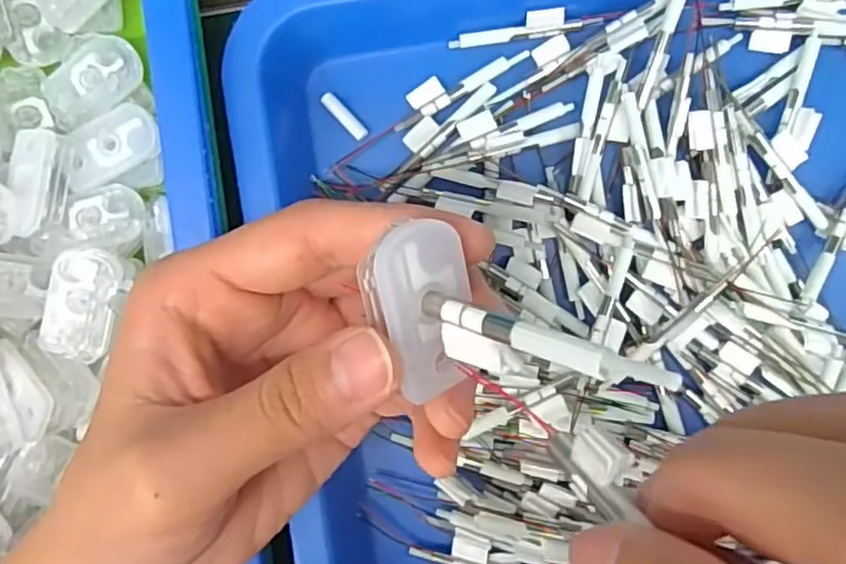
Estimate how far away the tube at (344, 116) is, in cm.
26.1
